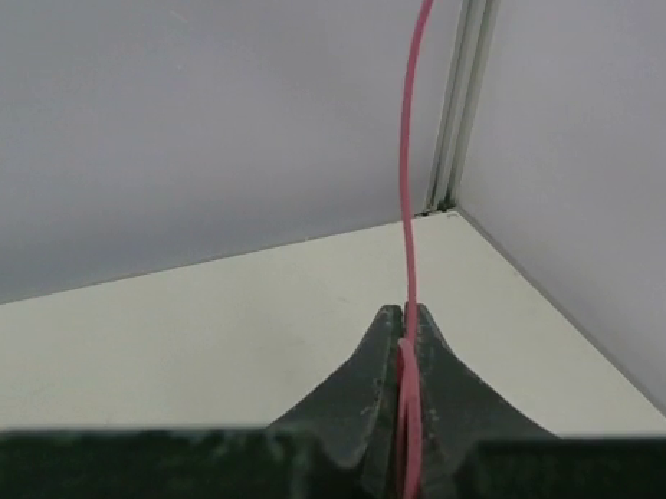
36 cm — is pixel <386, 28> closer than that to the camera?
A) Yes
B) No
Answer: B
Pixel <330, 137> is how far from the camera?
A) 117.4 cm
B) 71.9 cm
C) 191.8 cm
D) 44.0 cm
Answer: B
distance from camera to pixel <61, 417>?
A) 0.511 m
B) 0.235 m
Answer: A
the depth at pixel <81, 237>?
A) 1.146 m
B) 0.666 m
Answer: B
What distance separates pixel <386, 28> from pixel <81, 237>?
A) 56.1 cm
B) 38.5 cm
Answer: B
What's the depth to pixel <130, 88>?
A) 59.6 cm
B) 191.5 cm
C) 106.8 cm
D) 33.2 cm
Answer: A
